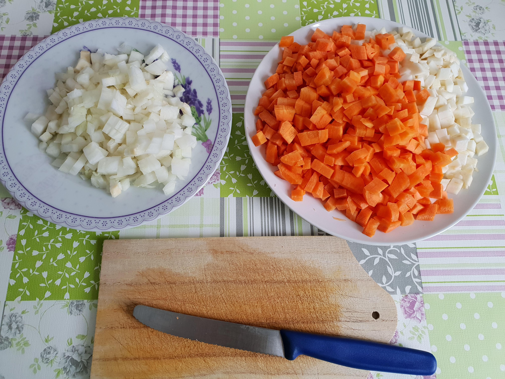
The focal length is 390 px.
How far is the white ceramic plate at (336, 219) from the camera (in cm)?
30.1
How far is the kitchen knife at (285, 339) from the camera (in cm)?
27.0
